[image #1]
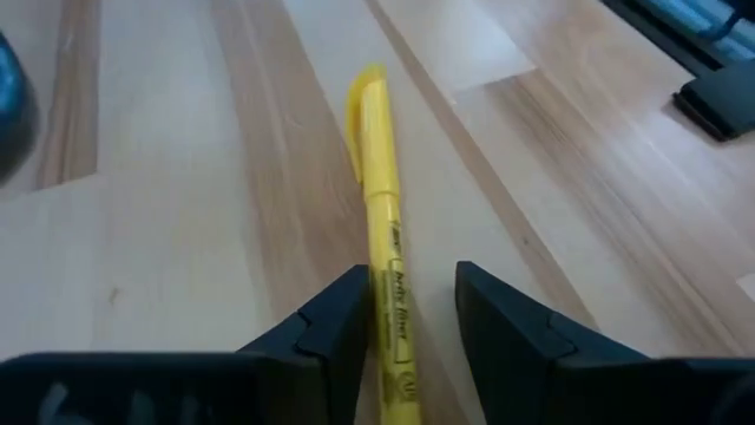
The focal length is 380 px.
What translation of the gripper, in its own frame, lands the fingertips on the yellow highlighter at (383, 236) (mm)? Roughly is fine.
left 9 mm, up 17 mm, back 6 mm
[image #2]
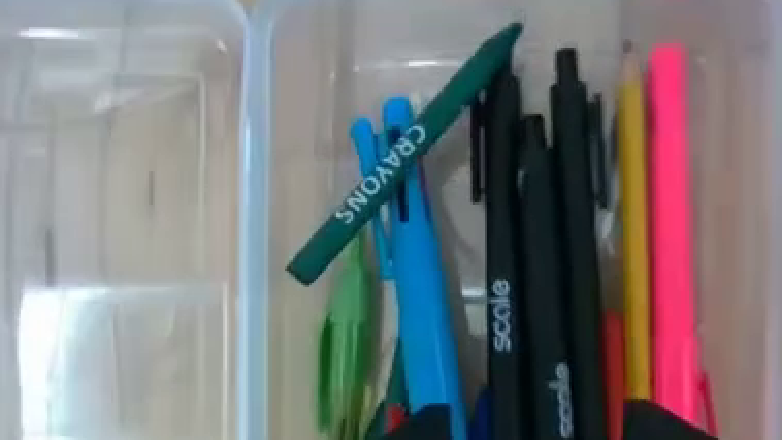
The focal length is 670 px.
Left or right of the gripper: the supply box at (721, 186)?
right
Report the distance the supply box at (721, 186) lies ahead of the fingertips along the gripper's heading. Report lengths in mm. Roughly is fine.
about 85 mm
